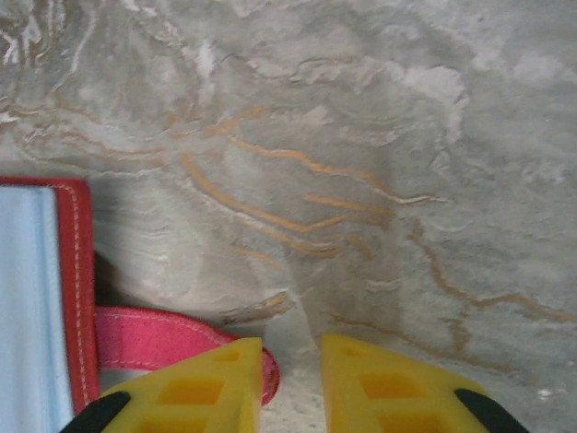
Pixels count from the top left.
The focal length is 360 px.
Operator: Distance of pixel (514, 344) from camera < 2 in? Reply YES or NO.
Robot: NO
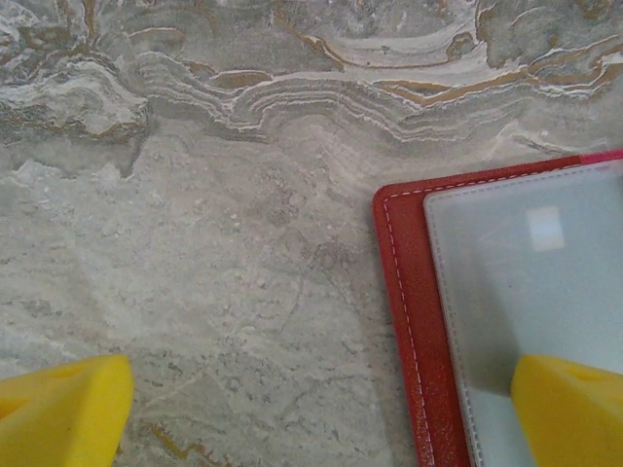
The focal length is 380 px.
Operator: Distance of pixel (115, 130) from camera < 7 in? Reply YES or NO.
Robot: YES
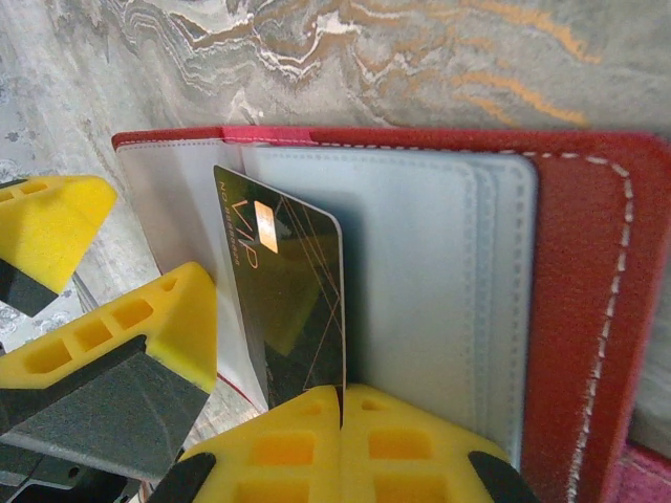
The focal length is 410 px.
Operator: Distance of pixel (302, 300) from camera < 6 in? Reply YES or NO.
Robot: YES
